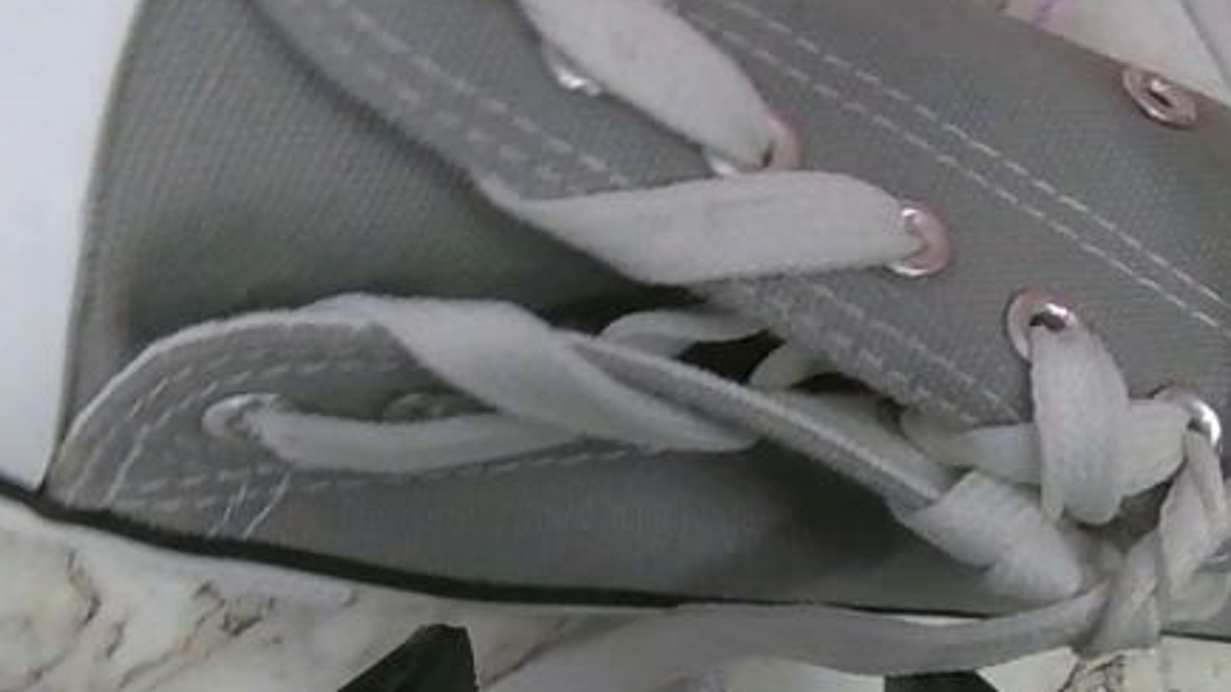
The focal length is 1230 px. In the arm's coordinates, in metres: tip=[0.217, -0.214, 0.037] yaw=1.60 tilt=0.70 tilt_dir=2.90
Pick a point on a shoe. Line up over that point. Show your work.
Shoe: at (401, 214)
Going straight down, the gripper lands at: (643, 600)
Gap right in the image: about -0.030 m
Gap up in the image: about 0.051 m
Image right, in the arm's axes = (cos(yaw), sin(yaw)) = (cos(1.60), sin(1.60)) = (-0.029, 1.000)
Image up, in the arm's axes = (-sin(yaw), cos(yaw)) = (-1.000, -0.029)
Move = gap right * image right + gap up * image up = -0.030 * (-0.029, 1.000) + 0.051 * (-1.000, -0.029) = (-0.050, -0.031) m
New position = tip + move = (0.217, -0.214) + (-0.050, -0.031) = (0.167, -0.245) m
Length of the move = sqrt((-0.050)^2 + (-0.031)^2) = 0.059 m
Lined up to begin with (within 0.02 m)? 0.059 >= 0.02, so no
